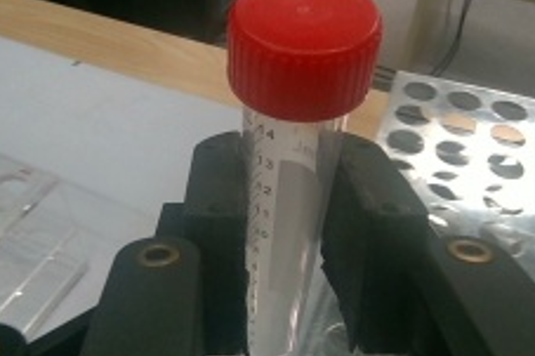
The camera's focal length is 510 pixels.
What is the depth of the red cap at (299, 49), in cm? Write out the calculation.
Physical size ≈ 1.8 cm
Edges: (229, 49), (375, 49)
Size in the image = 375 - 229 = 146 px
Distance = focal length × physical size / size in the image = 510 × 1.8 / 146 = 6.3 cm
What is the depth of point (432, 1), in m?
1.481
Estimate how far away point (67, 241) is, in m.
0.265
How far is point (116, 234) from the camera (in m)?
0.302
